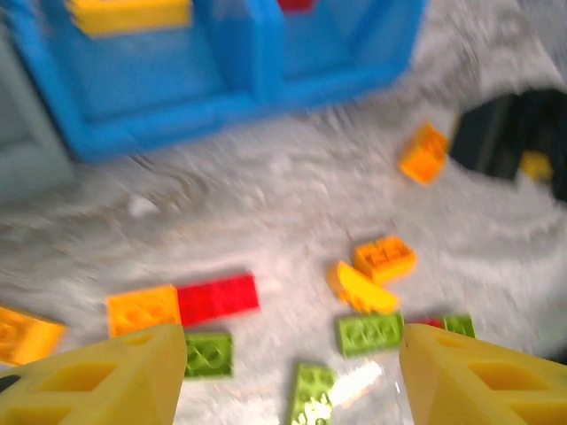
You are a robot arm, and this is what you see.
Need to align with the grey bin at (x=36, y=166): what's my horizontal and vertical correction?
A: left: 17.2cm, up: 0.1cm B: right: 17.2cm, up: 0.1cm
A: left: 17.2cm, up: 0.1cm
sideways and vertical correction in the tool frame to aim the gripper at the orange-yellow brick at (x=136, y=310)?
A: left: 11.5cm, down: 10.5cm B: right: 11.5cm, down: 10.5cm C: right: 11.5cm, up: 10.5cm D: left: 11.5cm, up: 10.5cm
A: left: 11.5cm, down: 10.5cm
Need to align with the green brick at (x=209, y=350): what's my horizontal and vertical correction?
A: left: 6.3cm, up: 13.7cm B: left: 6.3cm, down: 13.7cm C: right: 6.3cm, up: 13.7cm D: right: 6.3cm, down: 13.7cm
B: left: 6.3cm, down: 13.7cm
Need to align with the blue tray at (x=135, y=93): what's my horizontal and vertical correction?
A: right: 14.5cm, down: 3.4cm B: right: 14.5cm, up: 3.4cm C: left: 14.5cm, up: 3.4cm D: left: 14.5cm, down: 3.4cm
C: left: 14.5cm, up: 3.4cm
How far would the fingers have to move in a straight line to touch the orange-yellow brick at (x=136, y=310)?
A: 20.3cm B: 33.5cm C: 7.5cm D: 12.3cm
A: 20.3cm
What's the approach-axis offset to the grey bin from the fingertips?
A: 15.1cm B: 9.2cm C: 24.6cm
A: 15.1cm
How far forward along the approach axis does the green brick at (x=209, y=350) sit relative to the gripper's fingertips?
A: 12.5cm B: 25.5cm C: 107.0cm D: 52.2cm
A: 12.5cm
